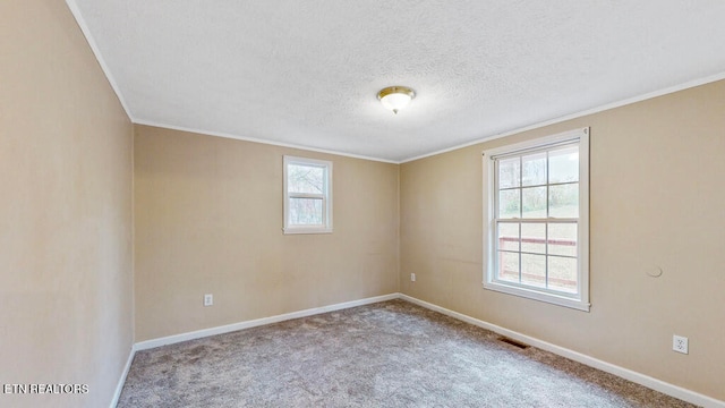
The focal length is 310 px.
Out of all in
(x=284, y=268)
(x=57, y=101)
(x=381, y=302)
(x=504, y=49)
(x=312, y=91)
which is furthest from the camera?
(x=381, y=302)

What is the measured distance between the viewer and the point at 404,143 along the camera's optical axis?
408 centimetres

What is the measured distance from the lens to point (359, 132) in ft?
11.7

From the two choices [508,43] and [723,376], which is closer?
[508,43]

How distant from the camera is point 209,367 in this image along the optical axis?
9.03 feet

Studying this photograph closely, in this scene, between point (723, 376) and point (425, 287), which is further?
point (425, 287)

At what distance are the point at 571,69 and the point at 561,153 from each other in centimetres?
128

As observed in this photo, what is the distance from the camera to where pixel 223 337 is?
11.3 feet

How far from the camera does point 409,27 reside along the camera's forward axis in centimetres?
162

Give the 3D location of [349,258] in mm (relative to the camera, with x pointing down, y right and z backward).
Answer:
(829, -197, -4648)

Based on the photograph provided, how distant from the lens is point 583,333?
2832mm

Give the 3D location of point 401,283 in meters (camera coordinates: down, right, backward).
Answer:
(1.33, 0.65, -5.12)

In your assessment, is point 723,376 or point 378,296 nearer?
point 723,376

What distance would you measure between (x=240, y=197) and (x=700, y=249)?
13.9ft

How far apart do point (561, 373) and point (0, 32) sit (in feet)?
12.5

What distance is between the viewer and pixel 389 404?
2242mm

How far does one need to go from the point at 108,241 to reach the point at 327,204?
105 inches

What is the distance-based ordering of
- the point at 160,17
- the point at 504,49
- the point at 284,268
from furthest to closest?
the point at 284,268, the point at 504,49, the point at 160,17

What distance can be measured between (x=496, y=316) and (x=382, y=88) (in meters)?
2.90

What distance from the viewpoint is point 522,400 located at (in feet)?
7.44

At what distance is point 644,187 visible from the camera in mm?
2514

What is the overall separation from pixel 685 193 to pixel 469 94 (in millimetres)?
1761

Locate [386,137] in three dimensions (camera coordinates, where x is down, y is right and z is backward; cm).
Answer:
(-82, 30, -381)
